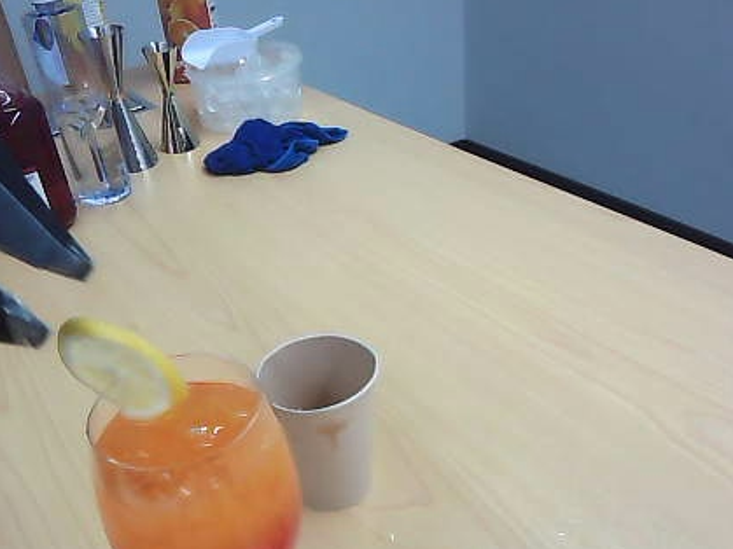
| approx. length of the lemon slice seen at (105,355) | 49 millimeters |
| depth order the lemon slice seen at (105,355) vs the blue cloth seen at (261,145) - farther | The blue cloth |
